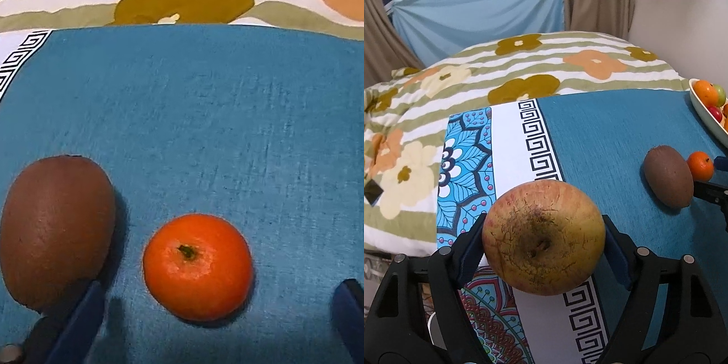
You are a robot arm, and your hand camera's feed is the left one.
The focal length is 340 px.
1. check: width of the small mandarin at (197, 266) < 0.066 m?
yes
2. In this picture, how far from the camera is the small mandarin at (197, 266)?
0.106 m
